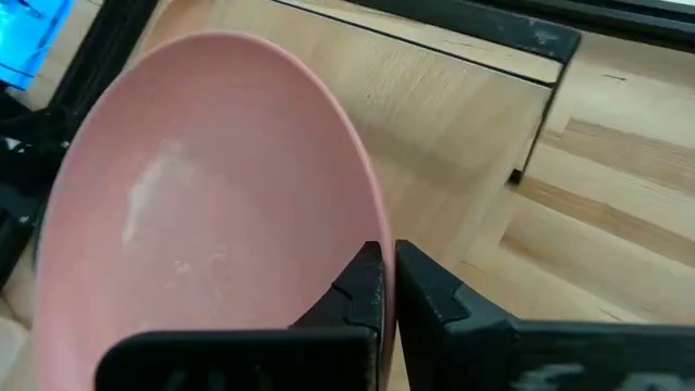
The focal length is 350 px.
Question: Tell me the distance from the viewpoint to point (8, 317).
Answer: 436 millimetres

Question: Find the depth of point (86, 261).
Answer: 175 millimetres

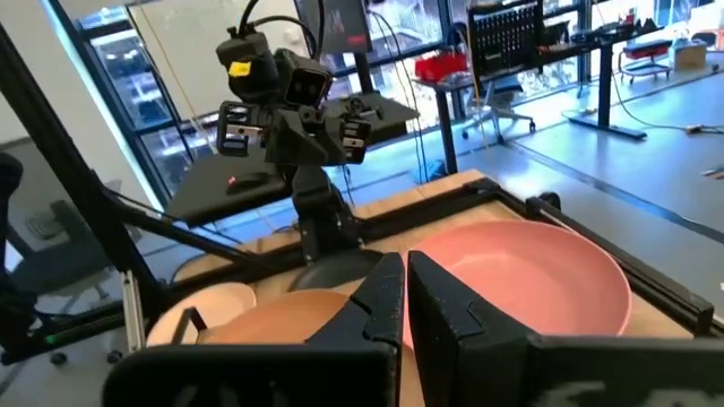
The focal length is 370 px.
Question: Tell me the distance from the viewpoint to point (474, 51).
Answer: 2173 millimetres

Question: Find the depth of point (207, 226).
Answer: 1001 millimetres

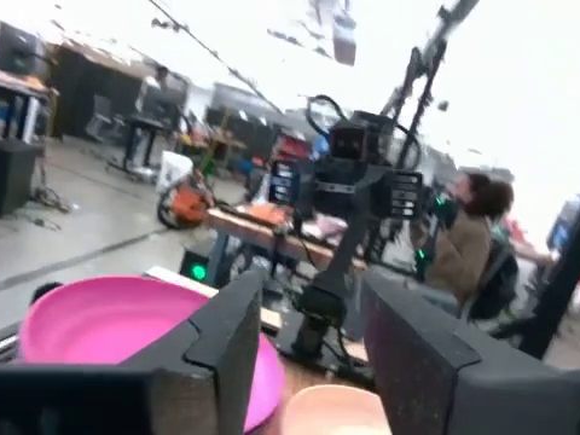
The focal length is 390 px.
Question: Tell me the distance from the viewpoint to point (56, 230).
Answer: 3499 millimetres

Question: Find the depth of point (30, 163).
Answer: 3618 millimetres

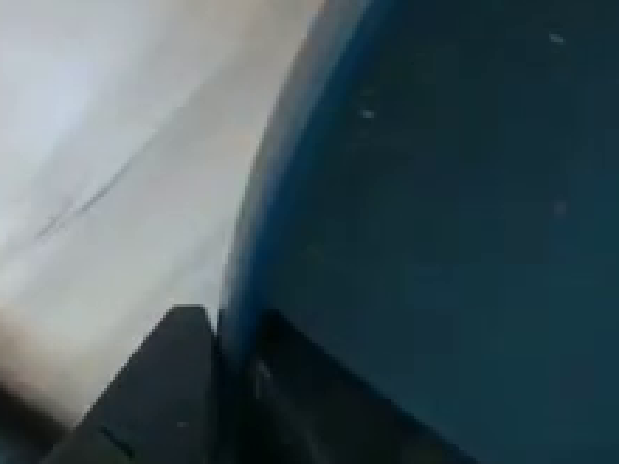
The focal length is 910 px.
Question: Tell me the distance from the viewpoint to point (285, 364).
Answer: 88 millimetres

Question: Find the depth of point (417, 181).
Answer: 120 millimetres

